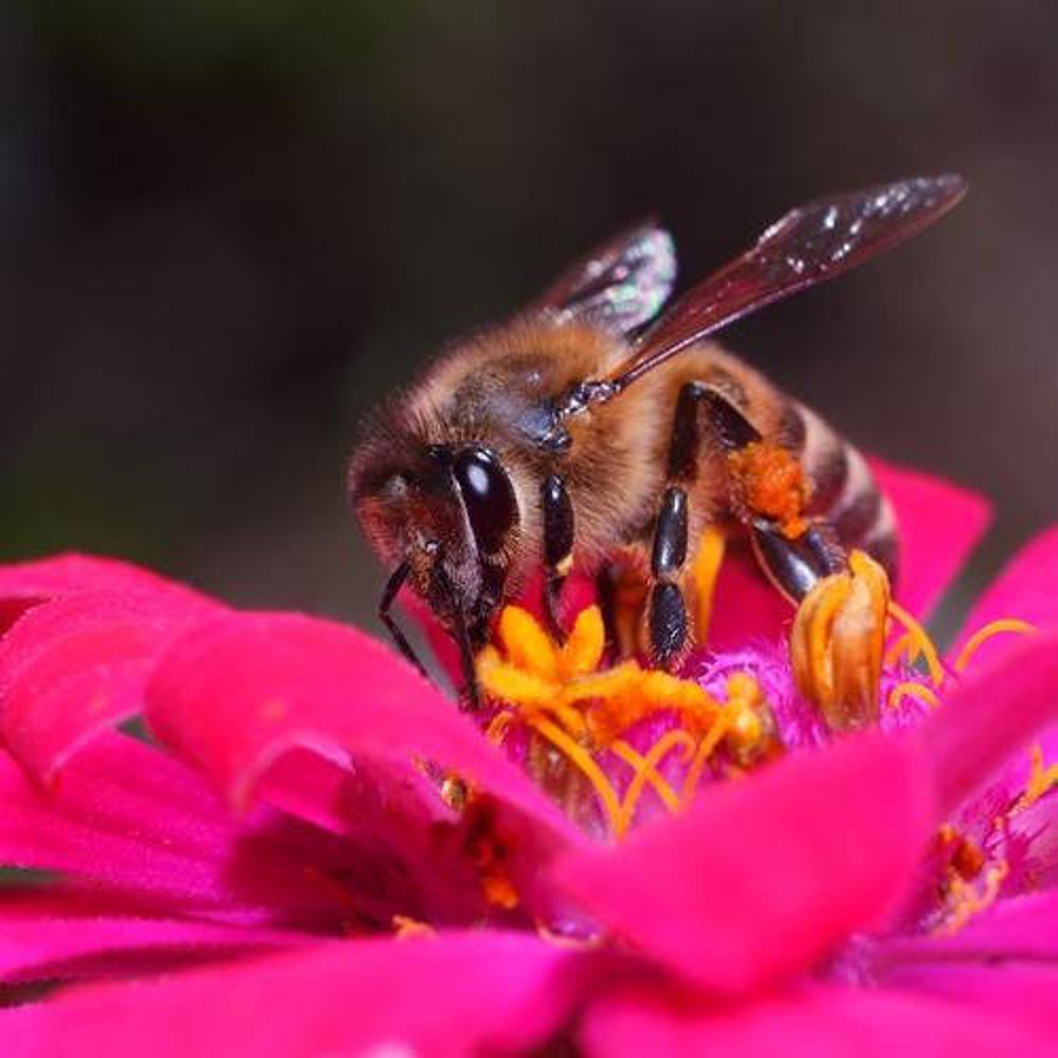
pixel column 534, row 898 observed depth (m):
0.038
camera-to-pixel column 805, row 819 distance (m):
0.032
Euclidean distance the honey bee at pixel column 629, row 439 to the orange pollen clump at pixel column 773, row 483 (m):
0.003
the orange pollen clump z-depth (m):
0.047
depth at pixel column 676, row 508 (m):
0.045
the honey bee at pixel column 629, row 439 z-depth (m):
0.046
